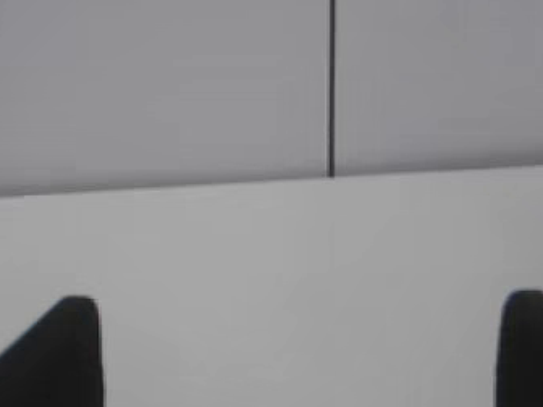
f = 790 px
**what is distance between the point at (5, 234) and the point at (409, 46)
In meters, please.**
0.389 m.

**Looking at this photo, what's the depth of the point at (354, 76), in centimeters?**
70.2 cm.

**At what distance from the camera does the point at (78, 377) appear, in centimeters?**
10.9 cm.

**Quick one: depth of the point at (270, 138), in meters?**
0.735 m.

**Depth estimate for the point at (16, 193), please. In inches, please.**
29.6 in.

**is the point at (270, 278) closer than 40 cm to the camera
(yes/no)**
No.

